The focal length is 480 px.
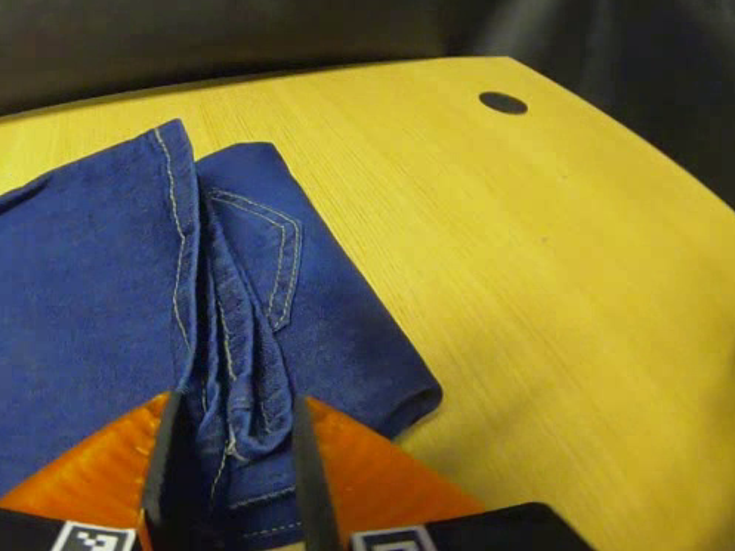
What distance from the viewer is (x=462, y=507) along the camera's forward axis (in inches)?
3.53

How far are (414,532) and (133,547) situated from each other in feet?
0.161

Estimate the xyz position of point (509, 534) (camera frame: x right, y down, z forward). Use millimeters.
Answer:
(29, 54, 73)

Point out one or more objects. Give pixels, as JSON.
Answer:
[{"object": "jeans", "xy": [71, 330]}]

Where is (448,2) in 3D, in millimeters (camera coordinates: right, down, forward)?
(115, -347, 459)

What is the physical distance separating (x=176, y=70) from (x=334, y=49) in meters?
0.169

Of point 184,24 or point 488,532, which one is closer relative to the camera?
point 488,532

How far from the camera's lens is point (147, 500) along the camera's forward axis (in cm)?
8.3

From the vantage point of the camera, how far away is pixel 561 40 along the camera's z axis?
573 mm

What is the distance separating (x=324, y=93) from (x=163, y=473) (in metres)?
0.426

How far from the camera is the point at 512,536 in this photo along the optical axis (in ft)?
0.235

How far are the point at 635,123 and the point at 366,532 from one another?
3.049 ft

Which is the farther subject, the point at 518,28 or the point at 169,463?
the point at 518,28

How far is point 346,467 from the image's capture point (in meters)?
0.106

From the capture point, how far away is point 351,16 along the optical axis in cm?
42.1

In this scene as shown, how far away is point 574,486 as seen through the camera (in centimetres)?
20.4

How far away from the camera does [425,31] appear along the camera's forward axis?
0.476 meters

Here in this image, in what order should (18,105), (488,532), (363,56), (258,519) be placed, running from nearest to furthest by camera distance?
(488,532) < (258,519) < (18,105) < (363,56)
